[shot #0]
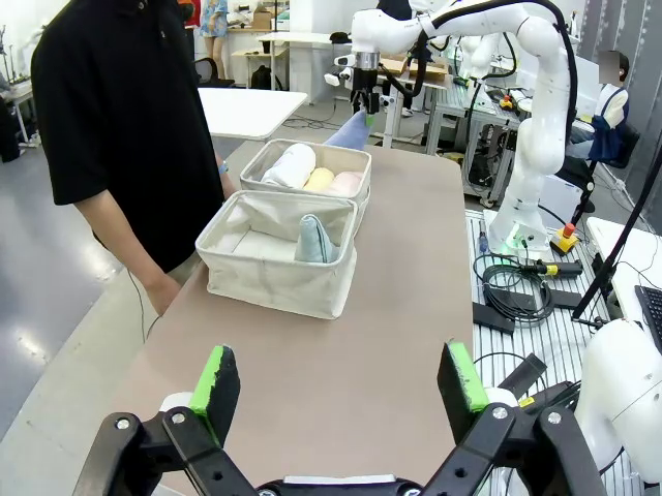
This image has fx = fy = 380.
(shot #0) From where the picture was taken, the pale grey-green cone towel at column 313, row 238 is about 2.0 ft away.
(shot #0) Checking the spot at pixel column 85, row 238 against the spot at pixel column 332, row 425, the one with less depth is the spot at pixel column 332, row 425.
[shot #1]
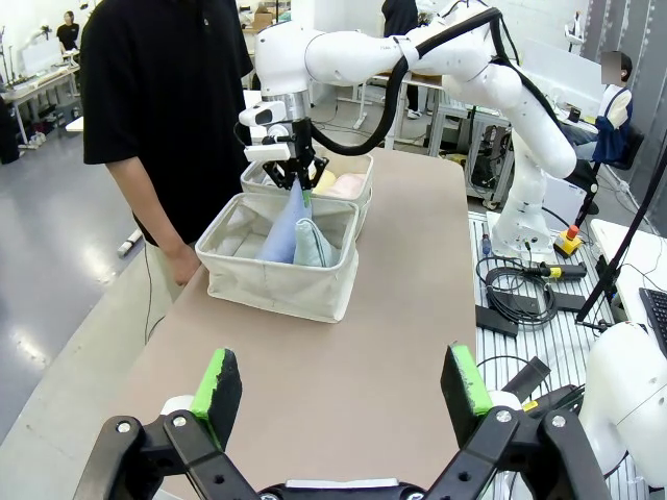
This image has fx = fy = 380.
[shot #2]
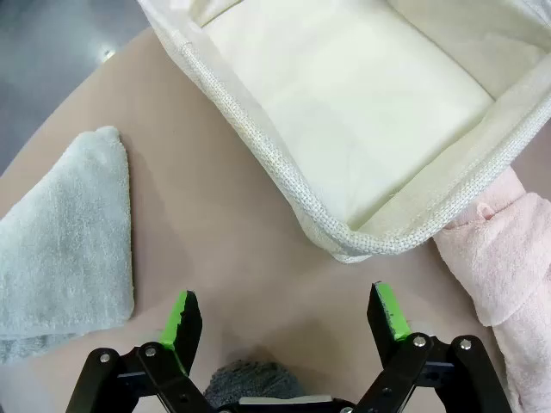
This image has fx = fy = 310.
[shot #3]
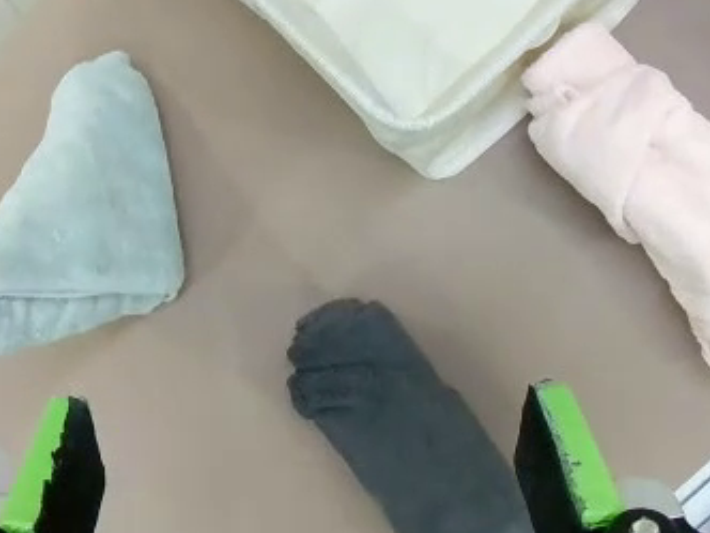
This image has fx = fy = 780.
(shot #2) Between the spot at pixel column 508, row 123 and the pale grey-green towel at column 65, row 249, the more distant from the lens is the pale grey-green towel at column 65, row 249.
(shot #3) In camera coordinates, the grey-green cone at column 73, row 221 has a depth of 1.4 ft.
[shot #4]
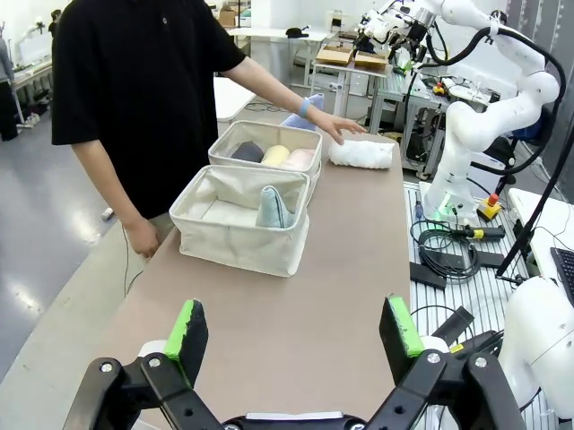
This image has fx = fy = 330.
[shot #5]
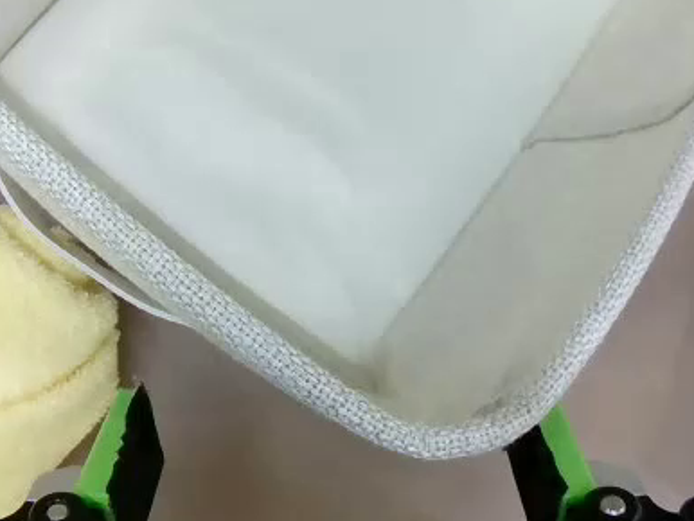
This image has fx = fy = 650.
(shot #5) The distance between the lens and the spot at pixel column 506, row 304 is 0.6 ft.
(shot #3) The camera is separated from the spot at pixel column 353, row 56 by 1.7 ft.
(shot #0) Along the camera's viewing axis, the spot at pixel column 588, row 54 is 11.6 ft out.
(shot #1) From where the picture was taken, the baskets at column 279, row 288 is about 2.2 ft away.
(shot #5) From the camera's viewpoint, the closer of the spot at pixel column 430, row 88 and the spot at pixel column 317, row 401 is the spot at pixel column 317, row 401.
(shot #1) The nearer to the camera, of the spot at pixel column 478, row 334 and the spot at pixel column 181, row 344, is the spot at pixel column 181, row 344.
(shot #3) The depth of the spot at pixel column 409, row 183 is 1.7 ft.
